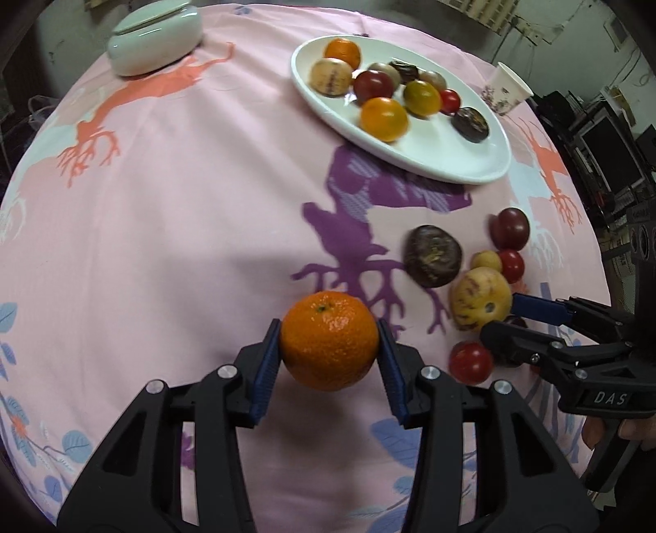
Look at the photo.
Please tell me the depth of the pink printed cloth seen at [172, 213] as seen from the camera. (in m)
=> 0.145 meters
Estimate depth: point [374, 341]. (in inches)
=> 4.0 inches
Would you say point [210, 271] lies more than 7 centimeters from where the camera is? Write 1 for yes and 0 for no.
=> 1
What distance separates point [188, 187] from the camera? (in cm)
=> 15.4 centimeters
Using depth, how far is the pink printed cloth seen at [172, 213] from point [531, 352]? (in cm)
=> 23.2 centimeters
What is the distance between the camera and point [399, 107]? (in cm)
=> 17.1 centimeters
